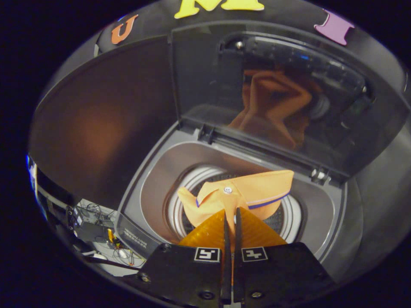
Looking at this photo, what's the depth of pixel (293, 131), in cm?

It's 16.9 cm away.

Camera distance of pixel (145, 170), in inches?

It's 9.6 in away.

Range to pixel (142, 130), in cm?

Estimated at 27.4 cm.

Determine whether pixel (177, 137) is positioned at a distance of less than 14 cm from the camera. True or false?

false

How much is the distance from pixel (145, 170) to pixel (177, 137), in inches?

3.8 in

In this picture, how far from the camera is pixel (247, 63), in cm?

13.1 cm or so.

